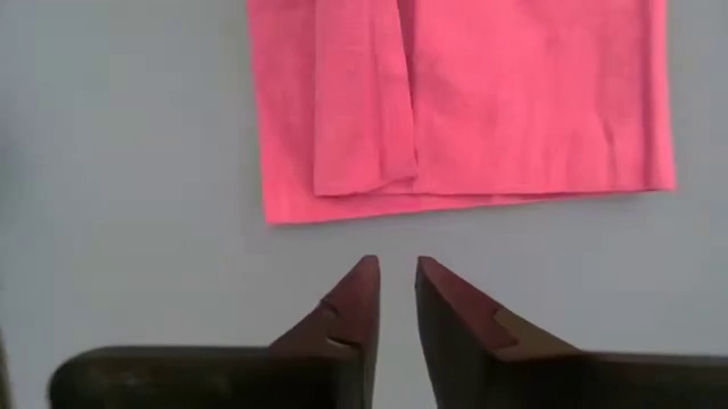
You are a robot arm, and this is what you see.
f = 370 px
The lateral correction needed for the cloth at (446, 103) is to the right.
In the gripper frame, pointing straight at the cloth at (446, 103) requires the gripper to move up.
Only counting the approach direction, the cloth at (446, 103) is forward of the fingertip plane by 0.111m.
